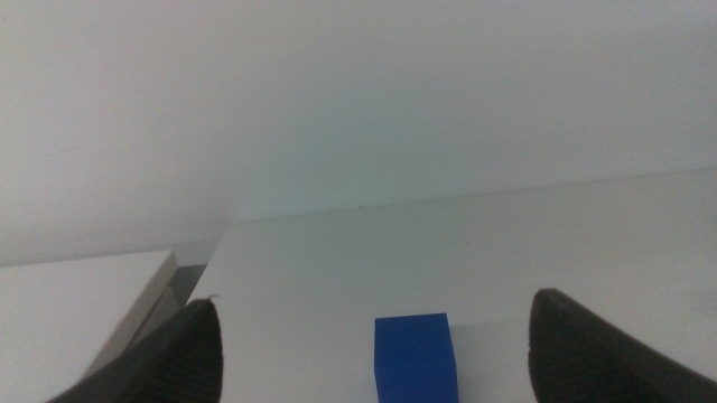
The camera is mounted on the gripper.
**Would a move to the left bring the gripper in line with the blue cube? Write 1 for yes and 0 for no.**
0

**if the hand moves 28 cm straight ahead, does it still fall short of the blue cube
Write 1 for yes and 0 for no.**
0

